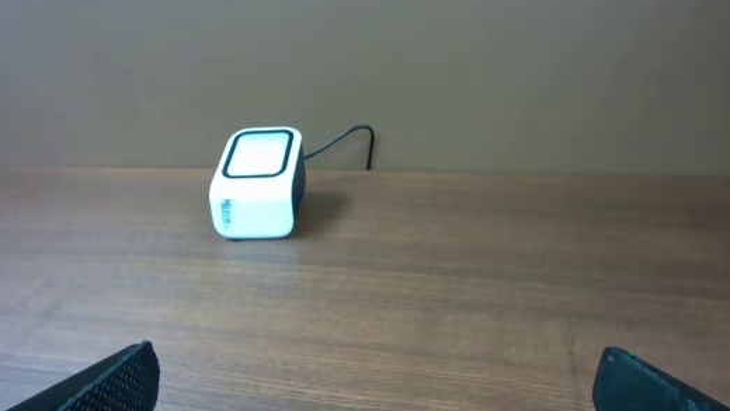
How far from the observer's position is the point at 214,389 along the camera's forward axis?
0.319m

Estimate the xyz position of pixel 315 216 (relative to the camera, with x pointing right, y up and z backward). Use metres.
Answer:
(-0.058, -0.013, -0.532)

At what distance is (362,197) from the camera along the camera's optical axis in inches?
22.36

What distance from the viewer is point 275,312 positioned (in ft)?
1.273

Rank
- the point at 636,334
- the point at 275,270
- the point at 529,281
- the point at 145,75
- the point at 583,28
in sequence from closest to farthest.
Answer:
1. the point at 636,334
2. the point at 529,281
3. the point at 275,270
4. the point at 583,28
5. the point at 145,75

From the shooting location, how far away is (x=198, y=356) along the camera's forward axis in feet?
1.142

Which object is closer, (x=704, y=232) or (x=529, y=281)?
(x=529, y=281)

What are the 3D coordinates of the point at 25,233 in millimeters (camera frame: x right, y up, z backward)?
(-404, -33, -549)

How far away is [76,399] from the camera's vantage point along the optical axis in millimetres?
71

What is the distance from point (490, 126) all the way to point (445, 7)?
0.513 ft

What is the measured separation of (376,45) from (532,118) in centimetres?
21.4

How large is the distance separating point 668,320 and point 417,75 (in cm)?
37.6

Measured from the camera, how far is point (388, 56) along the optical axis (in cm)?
56.1

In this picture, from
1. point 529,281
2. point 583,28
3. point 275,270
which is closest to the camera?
point 529,281

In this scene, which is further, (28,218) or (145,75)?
(145,75)

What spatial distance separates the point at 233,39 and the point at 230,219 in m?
0.253

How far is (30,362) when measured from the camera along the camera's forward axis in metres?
0.356

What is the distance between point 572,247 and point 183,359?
36.0 centimetres

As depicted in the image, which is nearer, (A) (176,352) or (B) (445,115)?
(A) (176,352)

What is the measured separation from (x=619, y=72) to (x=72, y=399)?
0.593 meters

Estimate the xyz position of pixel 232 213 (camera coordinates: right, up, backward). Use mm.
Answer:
(-139, -9, -482)

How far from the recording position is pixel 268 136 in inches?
20.94

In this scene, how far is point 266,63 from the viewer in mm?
596
